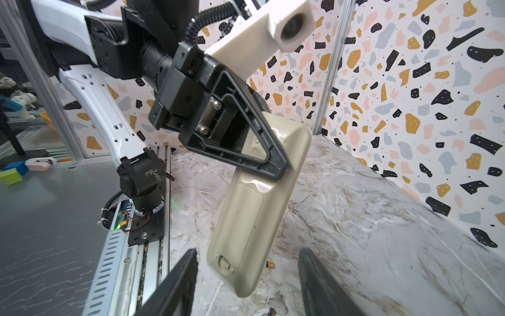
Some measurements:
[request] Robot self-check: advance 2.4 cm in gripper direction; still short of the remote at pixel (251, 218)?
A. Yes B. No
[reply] A
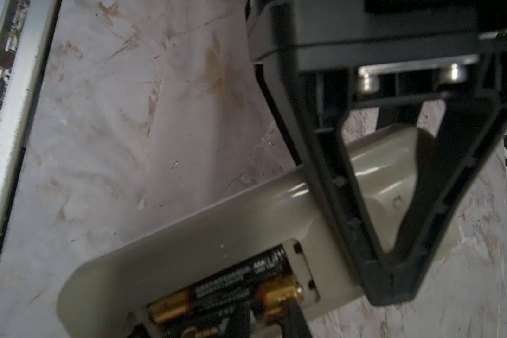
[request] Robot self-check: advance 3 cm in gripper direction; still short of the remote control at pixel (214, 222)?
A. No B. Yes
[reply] A
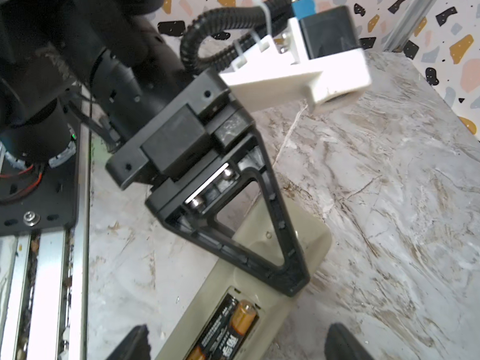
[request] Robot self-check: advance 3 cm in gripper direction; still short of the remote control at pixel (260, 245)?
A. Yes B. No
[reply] A
